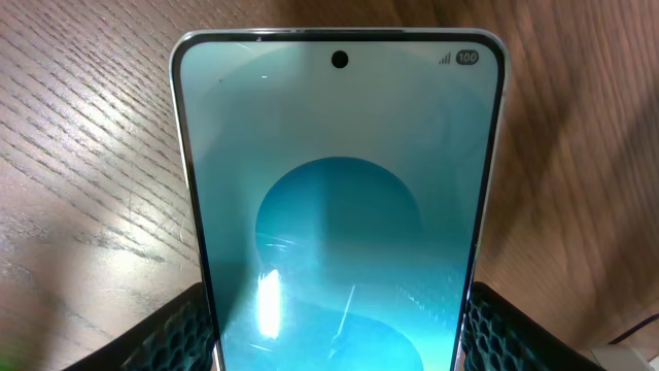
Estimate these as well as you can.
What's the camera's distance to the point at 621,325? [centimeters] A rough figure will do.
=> 39 cm.
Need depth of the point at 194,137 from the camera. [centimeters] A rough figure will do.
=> 7 cm.
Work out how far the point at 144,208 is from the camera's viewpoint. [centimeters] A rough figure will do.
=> 18 cm.
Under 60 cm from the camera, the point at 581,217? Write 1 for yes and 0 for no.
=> 1
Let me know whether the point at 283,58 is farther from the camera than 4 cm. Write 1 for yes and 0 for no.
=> 1
